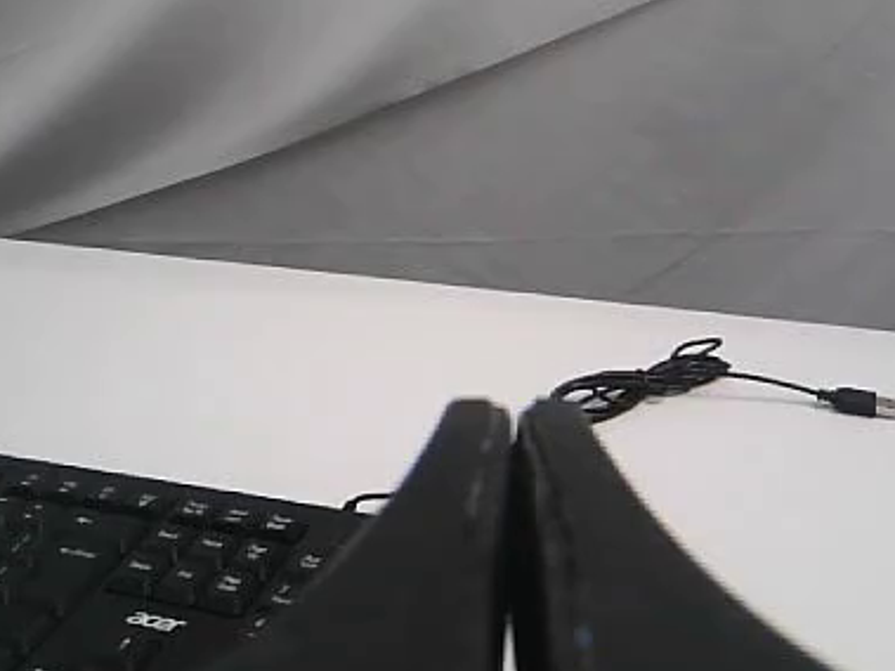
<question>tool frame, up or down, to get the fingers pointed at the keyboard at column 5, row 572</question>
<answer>down</answer>
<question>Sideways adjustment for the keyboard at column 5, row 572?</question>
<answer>18.3 cm to the left</answer>
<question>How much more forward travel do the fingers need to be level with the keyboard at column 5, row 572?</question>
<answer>approx. 26.7 cm</answer>
